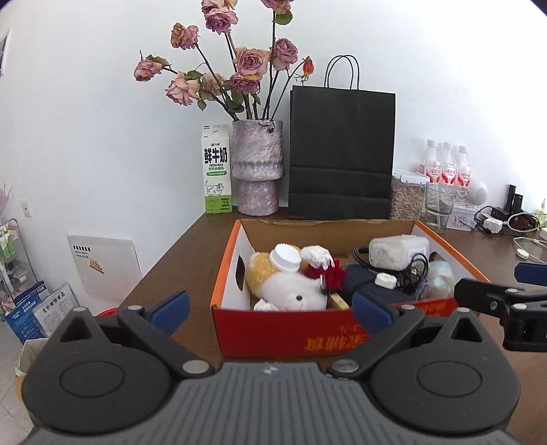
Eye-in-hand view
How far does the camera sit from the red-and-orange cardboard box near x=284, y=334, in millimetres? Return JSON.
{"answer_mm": 225}
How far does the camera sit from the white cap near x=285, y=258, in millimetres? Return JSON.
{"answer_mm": 309}
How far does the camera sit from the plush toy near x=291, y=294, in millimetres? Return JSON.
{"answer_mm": 283}
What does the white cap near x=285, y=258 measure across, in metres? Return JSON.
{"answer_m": 0.040}
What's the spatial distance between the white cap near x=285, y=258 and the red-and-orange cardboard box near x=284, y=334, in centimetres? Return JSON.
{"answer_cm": 10.4}
